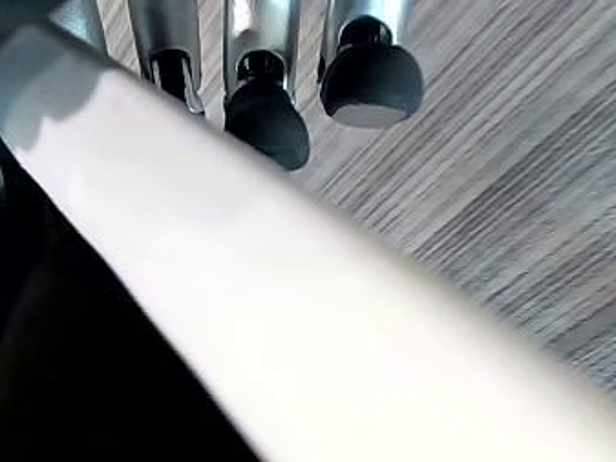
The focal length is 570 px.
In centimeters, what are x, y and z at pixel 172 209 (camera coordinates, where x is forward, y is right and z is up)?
(5.9, -1.4, 0.2)

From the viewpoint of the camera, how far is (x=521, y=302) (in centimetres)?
70.5

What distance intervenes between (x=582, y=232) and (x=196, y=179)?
0.68m

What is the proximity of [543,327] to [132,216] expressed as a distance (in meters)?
0.70

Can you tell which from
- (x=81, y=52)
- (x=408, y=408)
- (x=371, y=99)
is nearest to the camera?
(x=408, y=408)

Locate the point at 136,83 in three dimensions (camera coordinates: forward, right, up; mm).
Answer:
(65, -20, 18)

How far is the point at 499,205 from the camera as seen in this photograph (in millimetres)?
701

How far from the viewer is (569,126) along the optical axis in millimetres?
657

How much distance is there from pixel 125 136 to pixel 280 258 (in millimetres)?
24

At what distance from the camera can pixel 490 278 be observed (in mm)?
716

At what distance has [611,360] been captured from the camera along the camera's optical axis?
67.2 centimetres

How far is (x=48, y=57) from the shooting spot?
0.227 ft

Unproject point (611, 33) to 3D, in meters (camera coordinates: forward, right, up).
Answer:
(0.619, 0.293, 0.195)

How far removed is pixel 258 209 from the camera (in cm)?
5.6

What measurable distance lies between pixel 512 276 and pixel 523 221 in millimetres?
64

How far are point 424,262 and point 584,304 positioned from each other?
0.546 ft

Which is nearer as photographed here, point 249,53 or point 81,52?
point 81,52

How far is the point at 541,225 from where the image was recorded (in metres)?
0.69

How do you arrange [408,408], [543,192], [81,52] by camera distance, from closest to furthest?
[408,408] < [81,52] < [543,192]

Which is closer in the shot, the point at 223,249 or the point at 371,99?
the point at 223,249

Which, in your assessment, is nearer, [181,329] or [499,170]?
[181,329]

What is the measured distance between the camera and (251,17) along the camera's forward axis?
0.13m

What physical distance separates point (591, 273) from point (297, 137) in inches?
24.42
